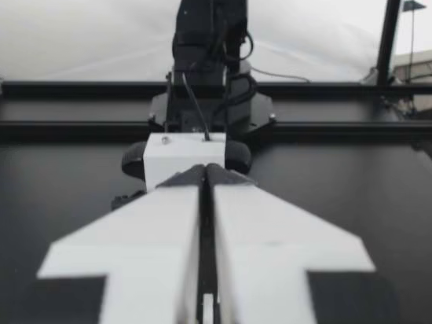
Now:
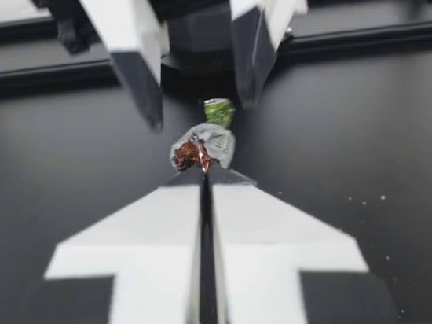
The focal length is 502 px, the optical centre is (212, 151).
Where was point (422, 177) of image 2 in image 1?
[362, 234]
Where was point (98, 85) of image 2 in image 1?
[117, 141]
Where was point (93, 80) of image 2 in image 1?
[113, 137]
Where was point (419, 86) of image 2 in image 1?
[369, 169]
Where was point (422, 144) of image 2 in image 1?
[366, 211]
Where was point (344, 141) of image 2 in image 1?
[308, 203]
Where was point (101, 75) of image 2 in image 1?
[120, 134]
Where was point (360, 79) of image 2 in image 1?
[326, 160]
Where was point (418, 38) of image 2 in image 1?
[373, 134]
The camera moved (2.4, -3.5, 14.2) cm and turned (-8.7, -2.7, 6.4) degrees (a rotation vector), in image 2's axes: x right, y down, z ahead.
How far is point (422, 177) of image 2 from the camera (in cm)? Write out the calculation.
Same point in image 1: (362, 234)
Lens distortion: small
With the camera's turn undone = (362, 234) rotated by (8.7, 2.7, -6.4) degrees = (390, 139)
Shift in y = 139 - 177 = -38 px
Pixels from centre = 139 - 151 = -12 px
Depth = (focal length * move down - pixels from centre * move ahead) / shift = (502 * (-3.5) - (-12) * 14.2) / (-38) = (-1757 - (-170.4)) / (-38) = -1586.6 / (-38) = 41.8 cm
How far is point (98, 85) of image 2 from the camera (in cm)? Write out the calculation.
Same point in image 1: (117, 141)
Lens distortion: small
With the camera's turn undone = (117, 141) rotated by (8.7, 2.7, -6.4) degrees = (135, 74)
Shift in x = 135 - 98 = 37 px
Pixels from centre = 135 - 212 = -77 px
Depth = (focal length * move right - pixels from centre * move ahead) / shift = (502 * 2.4 - (-77) * 14.2) / 37 = (1204.8 - (-1093.4)) / 37 = 2298.2 / 37 = 62.1 cm
